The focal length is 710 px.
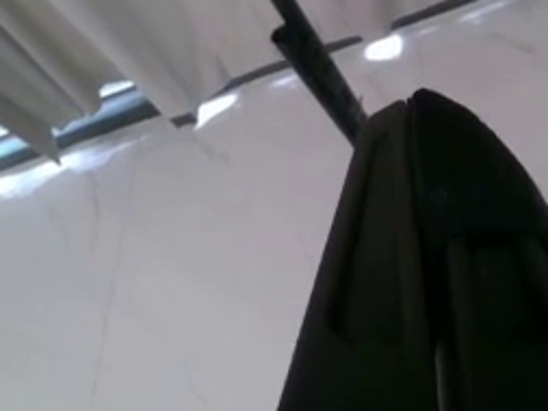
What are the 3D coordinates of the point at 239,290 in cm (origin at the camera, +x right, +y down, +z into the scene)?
(-6.5, 17.4, 149.4)

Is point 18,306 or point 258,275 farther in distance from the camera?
point 18,306

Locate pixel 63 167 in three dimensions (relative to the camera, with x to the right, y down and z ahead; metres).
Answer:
(-0.561, -0.107, 1.983)

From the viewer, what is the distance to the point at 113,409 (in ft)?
4.87

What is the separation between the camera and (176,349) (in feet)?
4.88

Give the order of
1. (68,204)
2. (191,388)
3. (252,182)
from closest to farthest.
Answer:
(191,388)
(252,182)
(68,204)

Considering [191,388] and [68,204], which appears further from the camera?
[68,204]

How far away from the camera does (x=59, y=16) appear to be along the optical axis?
5.511ft

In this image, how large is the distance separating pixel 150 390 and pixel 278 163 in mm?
551

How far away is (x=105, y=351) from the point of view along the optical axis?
5.176ft

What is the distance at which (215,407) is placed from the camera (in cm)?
137.2

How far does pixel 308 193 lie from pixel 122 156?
0.60 metres

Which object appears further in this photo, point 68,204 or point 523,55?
point 68,204

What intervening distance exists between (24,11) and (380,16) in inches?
32.76

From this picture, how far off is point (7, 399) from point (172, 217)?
20.44 inches

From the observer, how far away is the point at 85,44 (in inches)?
69.10

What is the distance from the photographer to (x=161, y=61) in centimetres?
171.5

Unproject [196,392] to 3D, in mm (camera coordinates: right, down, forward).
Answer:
(-142, 356, 1411)

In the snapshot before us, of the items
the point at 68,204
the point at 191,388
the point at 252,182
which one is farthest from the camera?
the point at 68,204

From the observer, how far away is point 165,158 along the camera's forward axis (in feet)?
5.96

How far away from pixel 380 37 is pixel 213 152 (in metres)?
0.49

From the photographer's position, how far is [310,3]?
5.278 ft

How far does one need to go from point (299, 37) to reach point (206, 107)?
1.16 metres
